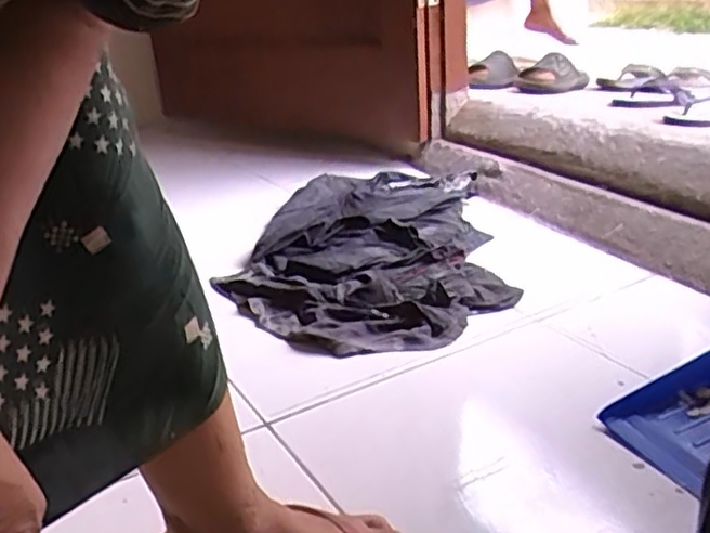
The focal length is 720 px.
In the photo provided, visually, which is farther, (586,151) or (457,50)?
(457,50)

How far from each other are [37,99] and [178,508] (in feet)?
1.139

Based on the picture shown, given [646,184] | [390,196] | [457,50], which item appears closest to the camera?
[646,184]

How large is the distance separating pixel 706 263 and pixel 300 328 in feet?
1.795

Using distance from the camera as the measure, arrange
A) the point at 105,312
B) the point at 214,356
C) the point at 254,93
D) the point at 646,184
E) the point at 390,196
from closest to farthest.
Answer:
1. the point at 105,312
2. the point at 214,356
3. the point at 646,184
4. the point at 390,196
5. the point at 254,93

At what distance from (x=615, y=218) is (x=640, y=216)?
0.139 ft

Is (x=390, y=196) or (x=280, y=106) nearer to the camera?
(x=390, y=196)

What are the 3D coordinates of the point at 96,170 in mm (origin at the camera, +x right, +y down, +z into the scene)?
(-144, -54, 398)

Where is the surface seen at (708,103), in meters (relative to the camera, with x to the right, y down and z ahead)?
(0.633, -0.292, 1.296)

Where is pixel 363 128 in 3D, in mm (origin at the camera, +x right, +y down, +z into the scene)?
(17, -297, 1542)

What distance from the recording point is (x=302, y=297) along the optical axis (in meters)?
0.975

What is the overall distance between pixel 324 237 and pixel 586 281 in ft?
1.414

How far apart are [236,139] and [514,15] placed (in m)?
0.937

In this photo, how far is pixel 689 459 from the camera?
678 millimetres

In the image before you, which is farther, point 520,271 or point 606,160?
point 520,271

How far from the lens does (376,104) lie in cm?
151.4

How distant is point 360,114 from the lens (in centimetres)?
153.5

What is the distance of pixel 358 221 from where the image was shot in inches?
45.90

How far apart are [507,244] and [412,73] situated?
1.367 feet

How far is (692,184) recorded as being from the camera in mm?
1022

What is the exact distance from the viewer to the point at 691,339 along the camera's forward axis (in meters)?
1.037

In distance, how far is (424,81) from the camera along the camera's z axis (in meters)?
1.468

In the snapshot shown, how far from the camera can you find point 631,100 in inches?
56.04
